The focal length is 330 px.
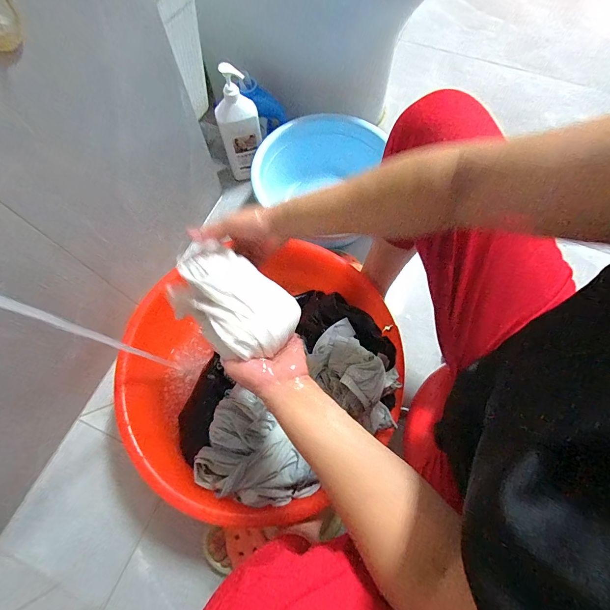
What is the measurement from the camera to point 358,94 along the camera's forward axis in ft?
3.335

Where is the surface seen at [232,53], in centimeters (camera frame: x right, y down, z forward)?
(-19.1, -66.0, 86.6)

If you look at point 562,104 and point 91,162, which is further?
point 562,104

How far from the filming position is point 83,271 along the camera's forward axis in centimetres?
59.1

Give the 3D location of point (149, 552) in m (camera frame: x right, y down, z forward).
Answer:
(-0.294, 0.468, 0.624)

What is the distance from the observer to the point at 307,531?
516 mm

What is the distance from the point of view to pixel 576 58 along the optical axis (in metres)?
1.094

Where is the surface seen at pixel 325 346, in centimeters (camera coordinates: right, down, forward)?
(3.6, 7.2, 57.0)

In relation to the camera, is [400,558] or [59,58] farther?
[59,58]

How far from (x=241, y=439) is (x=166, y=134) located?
0.605 metres

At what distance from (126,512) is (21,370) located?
342mm

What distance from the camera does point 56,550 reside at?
0.617 metres

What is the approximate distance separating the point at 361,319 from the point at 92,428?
61.7 cm

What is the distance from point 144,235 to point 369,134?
58.9 cm

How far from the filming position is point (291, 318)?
400 millimetres

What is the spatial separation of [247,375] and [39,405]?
1.538ft

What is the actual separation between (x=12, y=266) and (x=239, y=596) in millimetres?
507

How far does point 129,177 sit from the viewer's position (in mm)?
630

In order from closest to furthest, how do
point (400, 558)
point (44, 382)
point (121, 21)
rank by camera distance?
point (400, 558)
point (121, 21)
point (44, 382)

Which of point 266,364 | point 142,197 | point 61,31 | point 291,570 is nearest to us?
point 291,570

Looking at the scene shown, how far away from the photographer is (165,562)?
62.2 cm

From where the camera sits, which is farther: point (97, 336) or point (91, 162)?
point (91, 162)

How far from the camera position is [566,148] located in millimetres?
240
